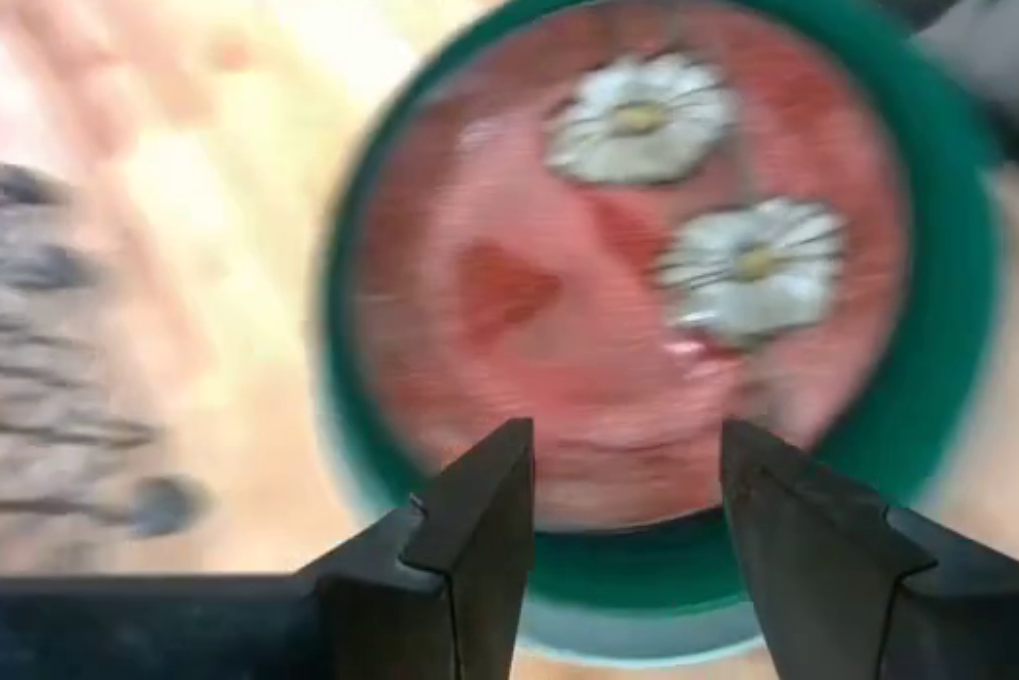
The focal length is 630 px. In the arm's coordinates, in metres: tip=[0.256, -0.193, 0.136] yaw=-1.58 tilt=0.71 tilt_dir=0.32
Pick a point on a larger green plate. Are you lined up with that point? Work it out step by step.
Larger green plate: pixel (658, 573)
Where the gripper would land, going straight down: (693, 490)
Offset right in the image: about -0.012 m
Offset up in the image: about -0.025 m
Image right, in the arm's axes = (cos(yaw), sin(yaw)) = (cos(-1.58), sin(-1.58)) = (-0.009, -1.000)
Image up, in the arm's axes = (-sin(yaw), cos(yaw)) = (1.000, -0.009)
Move = offset right * image right + offset up * image up = -0.012 * (-0.009, -1.000) + (-0.025) * (1.000, -0.009) = (-0.025, 0.012) m
Goal = tip + move = (0.256, -0.193) + (-0.025, 0.012) = (0.231, -0.181) m
Distance to move = sqrt((-0.025)^2 + 0.012^2) = 0.028 m
Lined up (within 0.02 m)? 0.028 >= 0.02, so no
